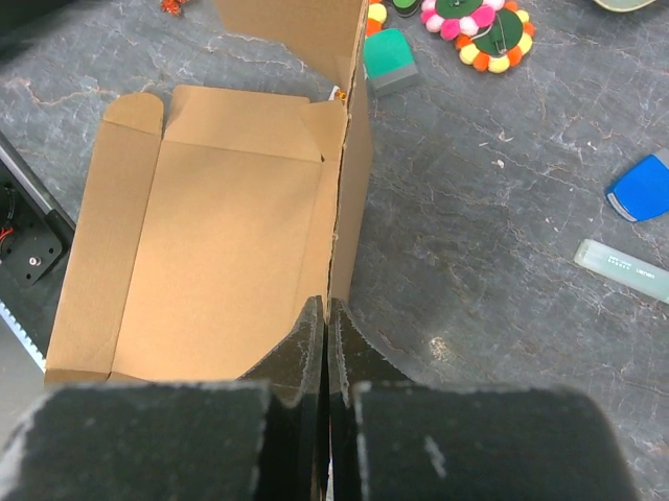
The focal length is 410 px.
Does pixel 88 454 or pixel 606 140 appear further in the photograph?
pixel 606 140

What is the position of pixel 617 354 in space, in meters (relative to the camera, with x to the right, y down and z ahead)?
(0.237, 0.086, 0.337)

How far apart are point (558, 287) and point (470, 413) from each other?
1.200ft

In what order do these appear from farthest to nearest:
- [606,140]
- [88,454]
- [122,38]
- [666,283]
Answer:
[122,38]
[606,140]
[666,283]
[88,454]

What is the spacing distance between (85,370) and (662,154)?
55.6 centimetres

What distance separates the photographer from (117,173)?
0.414 meters

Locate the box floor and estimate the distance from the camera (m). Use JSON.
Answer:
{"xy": [231, 240], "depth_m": 0.410}

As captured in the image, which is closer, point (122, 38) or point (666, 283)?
point (666, 283)

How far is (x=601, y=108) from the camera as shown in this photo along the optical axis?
0.349 metres

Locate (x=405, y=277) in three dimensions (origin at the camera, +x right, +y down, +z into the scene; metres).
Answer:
(0.066, 0.023, 0.375)

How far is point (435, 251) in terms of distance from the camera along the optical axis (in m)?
0.371

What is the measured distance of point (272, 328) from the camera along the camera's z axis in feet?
1.300

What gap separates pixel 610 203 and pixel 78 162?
20.99 inches

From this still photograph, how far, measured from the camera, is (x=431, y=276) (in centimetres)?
37.0

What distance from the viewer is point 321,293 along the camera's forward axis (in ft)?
1.270

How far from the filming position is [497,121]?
36.6 cm

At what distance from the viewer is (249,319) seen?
40.2 cm

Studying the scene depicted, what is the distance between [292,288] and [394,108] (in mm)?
198
